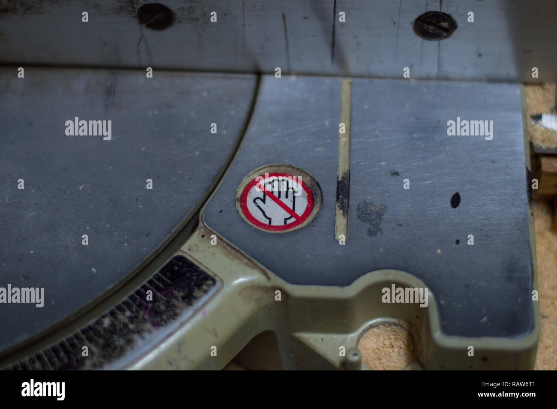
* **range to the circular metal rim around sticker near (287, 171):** 33.2 cm
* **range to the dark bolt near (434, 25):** 33.0 cm
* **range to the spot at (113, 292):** 31.2 cm
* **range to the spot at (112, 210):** 32.7 cm
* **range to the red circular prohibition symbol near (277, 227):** 32.0 cm
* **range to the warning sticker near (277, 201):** 32.6 cm
